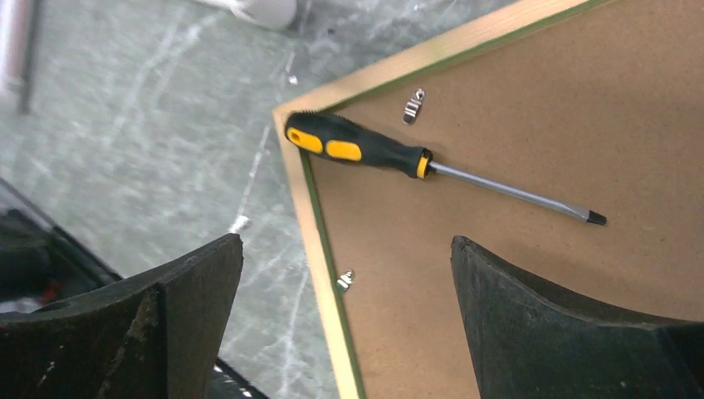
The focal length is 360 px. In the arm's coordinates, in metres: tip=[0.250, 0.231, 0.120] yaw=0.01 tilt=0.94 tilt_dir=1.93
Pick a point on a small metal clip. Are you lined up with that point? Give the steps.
Small metal clip: pixel (412, 110)
Spot straight below the gripper: (413, 225)
Gap right in the picture ~ 0.001 m
Gap up in the picture ~ 0.075 m
Picture right, in the arm's axes = (cos(yaw), sin(yaw)) = (cos(0.01), sin(0.01)) = (1.000, 0.010)
Picture up, in the arm's axes = (-sin(yaw), cos(yaw)) = (-0.010, 1.000)
Move = gap right * picture right + gap up * picture up = 0.001 * (1.000, 0.010) + 0.075 * (-0.010, 1.000) = (0.000, 0.075) m
Goal = tip + move = (0.250, 0.231) + (0.000, 0.075) = (0.250, 0.306) m
Length of the move = sqrt(0.000**2 + 0.075**2) = 0.075 m
Lined up (within 0.02 m)? 0.075 >= 0.02, so no
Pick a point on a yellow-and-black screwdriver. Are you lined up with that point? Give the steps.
Yellow-and-black screwdriver: pixel (324, 133)
Spot straight below the gripper: (413, 225)
Gap right in the picture ~ -0.048 m
Gap up in the picture ~ 0.059 m
Picture right, in the arm's axes = (cos(yaw), sin(yaw)) = (cos(0.01), sin(0.01)) = (1.000, 0.010)
Picture up, in the arm's axes = (-sin(yaw), cos(yaw)) = (-0.010, 1.000)
Move = gap right * picture right + gap up * picture up = -0.048 * (1.000, 0.010) + 0.059 * (-0.010, 1.000) = (-0.049, 0.059) m
Goal = tip + move = (0.250, 0.231) + (-0.049, 0.059) = (0.201, 0.290) m
Length of the move = sqrt((-0.049)**2 + 0.059**2) = 0.077 m
Lined up (within 0.02 m)? 0.077 >= 0.02, so no
